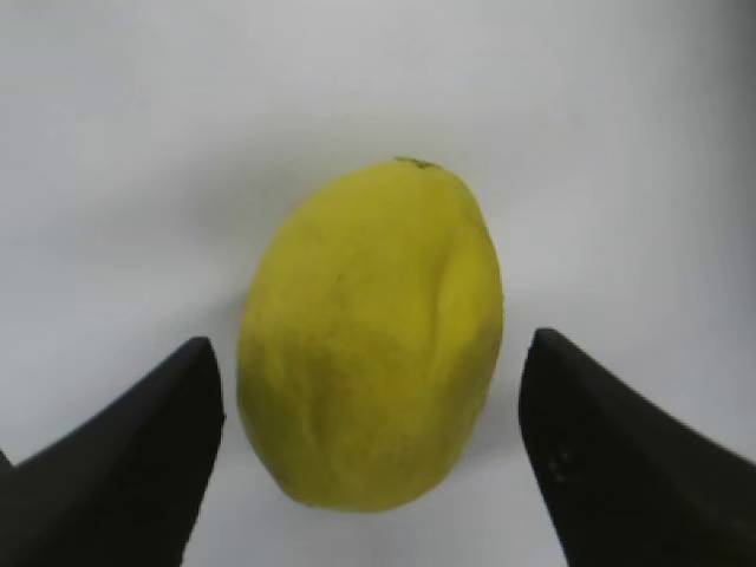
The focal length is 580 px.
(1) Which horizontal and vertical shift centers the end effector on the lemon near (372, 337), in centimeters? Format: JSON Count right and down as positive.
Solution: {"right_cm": -0.1, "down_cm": -1.7}
